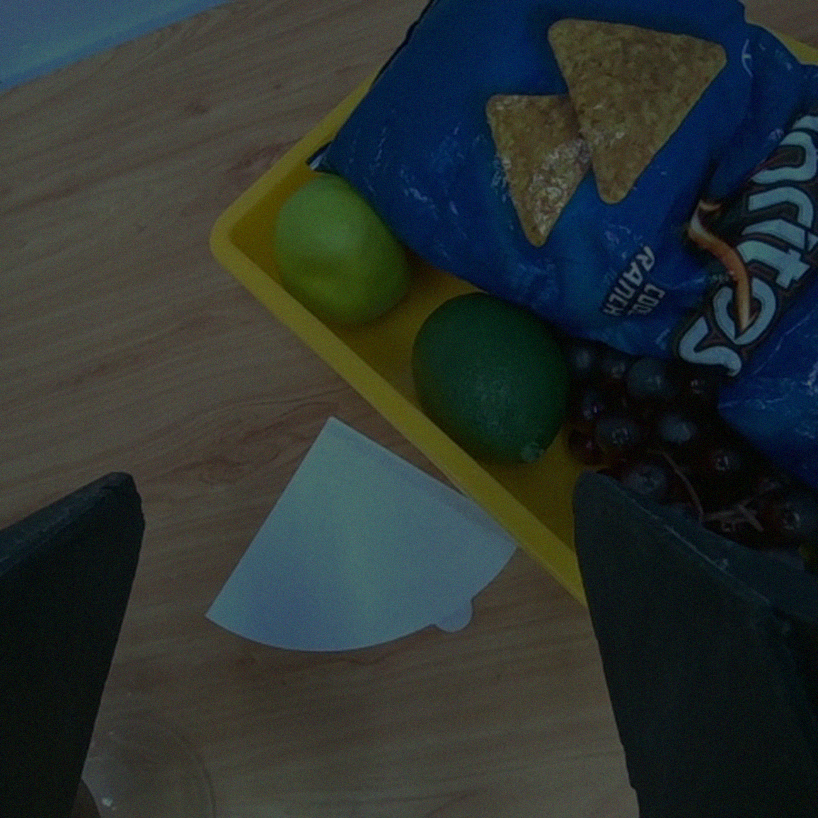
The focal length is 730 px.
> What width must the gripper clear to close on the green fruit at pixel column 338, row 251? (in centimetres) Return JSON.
{"result_cm": 7.1}
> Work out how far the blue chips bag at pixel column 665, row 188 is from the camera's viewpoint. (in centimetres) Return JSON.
{"result_cm": 25.7}
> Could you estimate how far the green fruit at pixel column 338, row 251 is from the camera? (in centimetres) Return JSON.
{"result_cm": 33.7}
